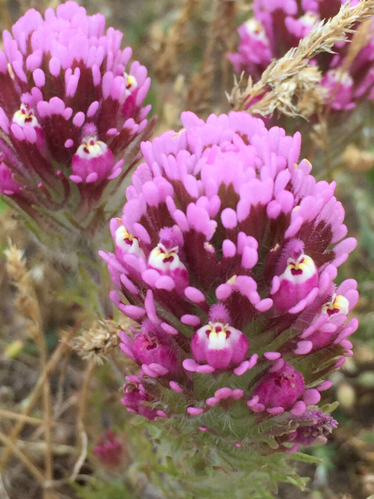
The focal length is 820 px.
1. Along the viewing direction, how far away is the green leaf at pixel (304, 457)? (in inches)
4.5 inches
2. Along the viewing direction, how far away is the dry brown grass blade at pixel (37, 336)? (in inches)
5.6 inches
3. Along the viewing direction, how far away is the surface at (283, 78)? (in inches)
5.0 inches
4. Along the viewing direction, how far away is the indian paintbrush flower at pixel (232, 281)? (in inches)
3.9 inches
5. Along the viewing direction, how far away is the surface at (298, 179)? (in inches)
4.1 inches
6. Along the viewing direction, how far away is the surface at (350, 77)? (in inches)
6.1 inches
